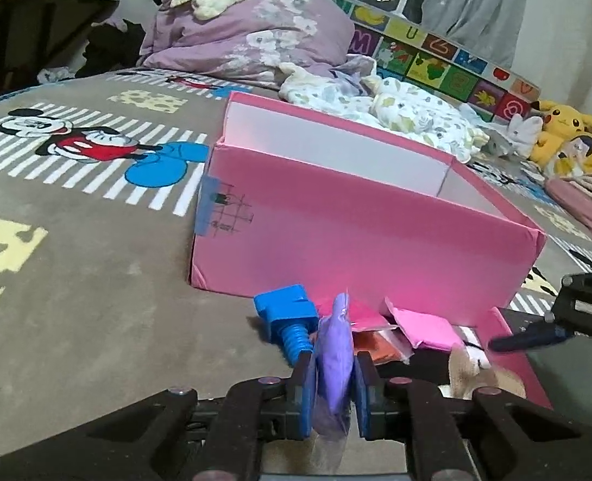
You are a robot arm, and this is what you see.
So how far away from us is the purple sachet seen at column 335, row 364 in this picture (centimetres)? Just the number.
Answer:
13.3
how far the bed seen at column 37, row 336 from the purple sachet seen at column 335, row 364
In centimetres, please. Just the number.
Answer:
17.5
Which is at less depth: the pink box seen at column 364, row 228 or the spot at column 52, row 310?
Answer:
spot at column 52, row 310
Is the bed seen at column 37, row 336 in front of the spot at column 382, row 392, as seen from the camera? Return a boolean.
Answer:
False
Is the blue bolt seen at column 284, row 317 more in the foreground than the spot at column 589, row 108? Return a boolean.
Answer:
True
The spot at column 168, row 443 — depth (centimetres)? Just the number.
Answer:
7.1
